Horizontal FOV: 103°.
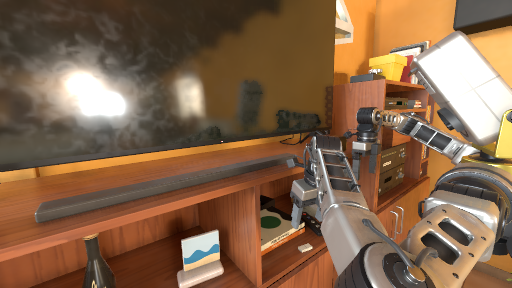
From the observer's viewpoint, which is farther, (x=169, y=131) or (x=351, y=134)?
(x=351, y=134)

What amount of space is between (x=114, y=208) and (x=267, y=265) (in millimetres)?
486

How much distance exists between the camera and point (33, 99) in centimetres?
37.8

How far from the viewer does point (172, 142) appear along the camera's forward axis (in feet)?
1.760

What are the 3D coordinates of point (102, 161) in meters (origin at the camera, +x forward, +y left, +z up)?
(0.719, 0.534, -0.061)

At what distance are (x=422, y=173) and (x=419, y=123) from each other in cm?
95.0

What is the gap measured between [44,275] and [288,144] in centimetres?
97.2

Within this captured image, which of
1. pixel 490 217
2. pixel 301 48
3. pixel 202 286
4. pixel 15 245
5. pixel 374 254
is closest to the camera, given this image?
pixel 374 254

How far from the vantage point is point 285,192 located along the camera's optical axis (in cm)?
121.7

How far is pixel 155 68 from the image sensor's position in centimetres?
49.3

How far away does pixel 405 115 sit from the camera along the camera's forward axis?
85.1 cm

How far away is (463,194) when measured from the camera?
36.2 centimetres

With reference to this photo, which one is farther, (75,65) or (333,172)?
(75,65)

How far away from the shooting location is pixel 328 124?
3.108ft

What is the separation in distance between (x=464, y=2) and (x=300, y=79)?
1.195 meters

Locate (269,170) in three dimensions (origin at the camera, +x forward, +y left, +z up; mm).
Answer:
(598, -39, -77)

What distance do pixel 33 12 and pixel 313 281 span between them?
0.979 meters

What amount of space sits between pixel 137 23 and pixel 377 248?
599 millimetres

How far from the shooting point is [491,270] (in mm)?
1365

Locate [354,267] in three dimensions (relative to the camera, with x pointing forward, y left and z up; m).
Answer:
(0.216, -0.103, -0.129)

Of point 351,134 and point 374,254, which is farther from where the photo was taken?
point 351,134

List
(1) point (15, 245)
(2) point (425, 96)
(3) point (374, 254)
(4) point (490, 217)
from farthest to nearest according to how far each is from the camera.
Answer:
1. (2) point (425, 96)
2. (4) point (490, 217)
3. (1) point (15, 245)
4. (3) point (374, 254)

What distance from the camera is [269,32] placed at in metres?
0.685
